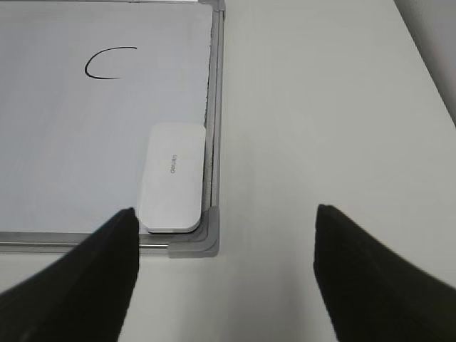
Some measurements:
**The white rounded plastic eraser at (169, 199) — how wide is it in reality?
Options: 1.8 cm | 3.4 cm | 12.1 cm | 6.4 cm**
6.4 cm

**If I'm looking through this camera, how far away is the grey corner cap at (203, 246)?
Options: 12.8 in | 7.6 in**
12.8 in

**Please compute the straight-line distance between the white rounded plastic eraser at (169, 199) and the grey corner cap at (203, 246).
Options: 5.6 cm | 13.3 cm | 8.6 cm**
5.6 cm

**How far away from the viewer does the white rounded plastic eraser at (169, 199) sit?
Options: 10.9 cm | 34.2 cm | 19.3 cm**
34.2 cm

